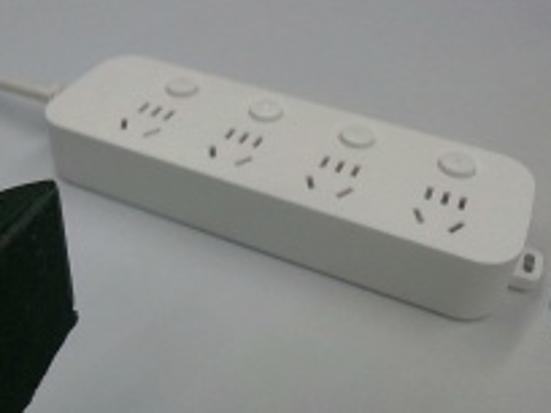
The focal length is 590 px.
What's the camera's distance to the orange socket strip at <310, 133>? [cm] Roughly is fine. no orange socket strip visible
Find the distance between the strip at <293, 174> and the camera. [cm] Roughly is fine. 23
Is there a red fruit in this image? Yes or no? no
